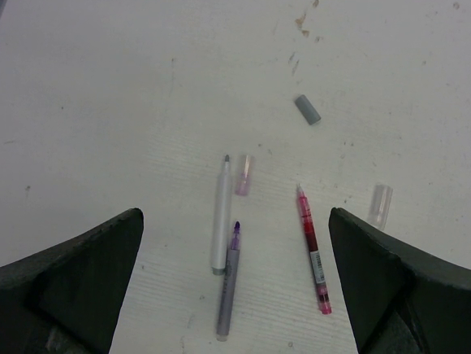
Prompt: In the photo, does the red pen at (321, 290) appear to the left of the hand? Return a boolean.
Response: false

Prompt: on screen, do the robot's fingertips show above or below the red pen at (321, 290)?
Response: above

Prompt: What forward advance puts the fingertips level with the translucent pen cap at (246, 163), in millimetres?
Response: approximately 125 millimetres

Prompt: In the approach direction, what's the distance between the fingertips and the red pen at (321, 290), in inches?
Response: approximately 1.0 inches

